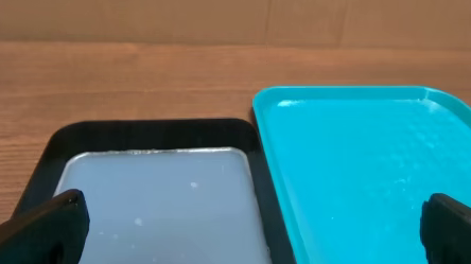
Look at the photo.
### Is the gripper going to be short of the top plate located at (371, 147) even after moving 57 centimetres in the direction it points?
no

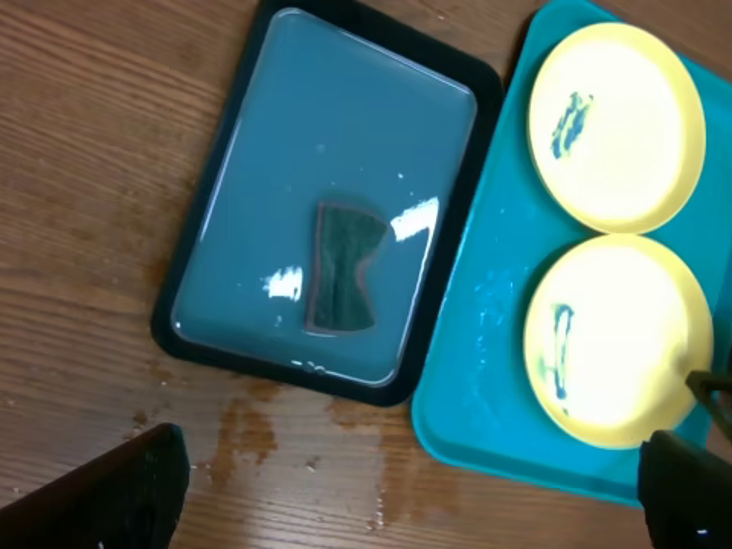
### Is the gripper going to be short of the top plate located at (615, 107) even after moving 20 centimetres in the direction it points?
yes

